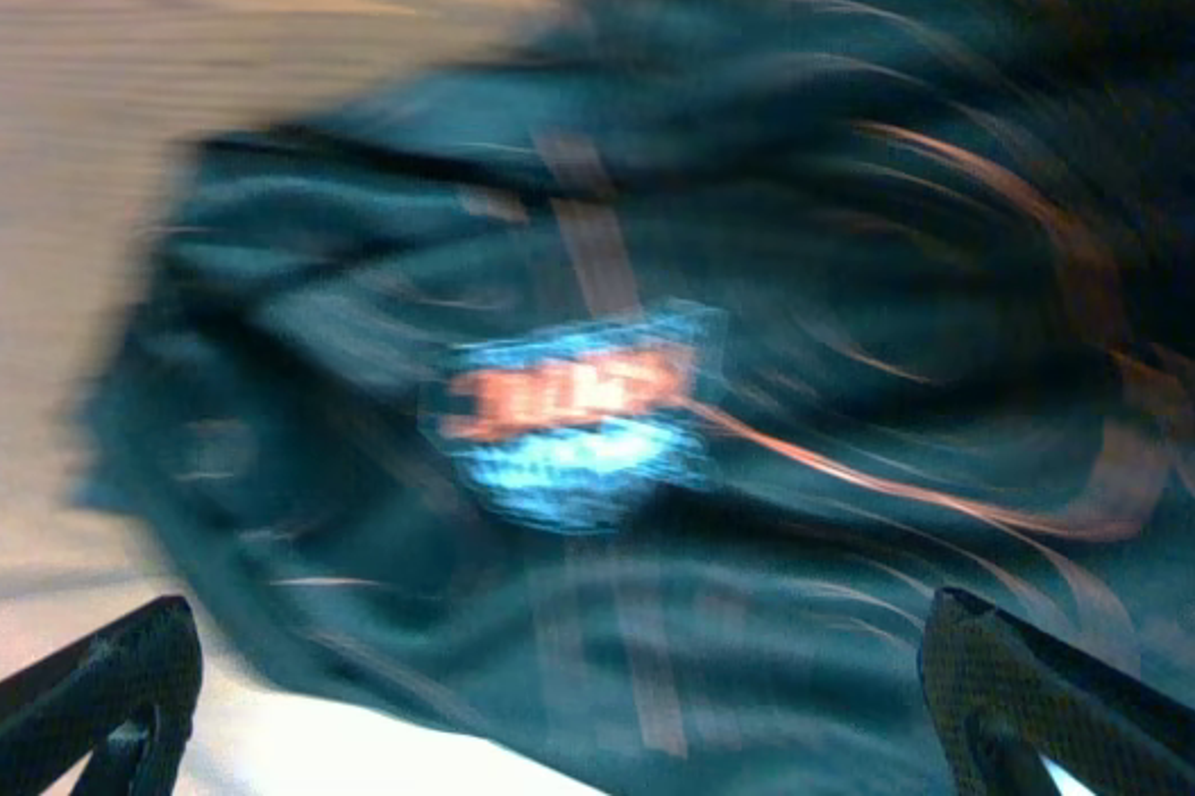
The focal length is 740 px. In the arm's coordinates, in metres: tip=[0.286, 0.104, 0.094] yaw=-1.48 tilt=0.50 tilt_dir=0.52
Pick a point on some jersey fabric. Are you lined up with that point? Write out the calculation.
Jersey fabric: pixel (856, 216)
Going straight down, the gripper lands at: (641, 522)
Gap right in the image ~ 0.055 m
Gap up in the image ~ 0.080 m
Image right, in the arm's axes = (cos(yaw), sin(yaw)) = (cos(-1.48), sin(-1.48)) = (0.091, -0.996)
Image up, in the arm's axes = (-sin(yaw), cos(yaw)) = (0.996, 0.091)
Move = gap right * image right + gap up * image up = 0.055 * (0.091, -0.996) + 0.080 * (0.996, 0.091) = (0.085, -0.048) m
Target = tip + move = (0.286, 0.104) + (0.085, -0.048) = (0.371, 0.056) m
Distance to move = sqrt(0.085**2 + (-0.048)**2) = 0.098 m
Lined up (within 0.02 m)? 0.098 >= 0.02, so no
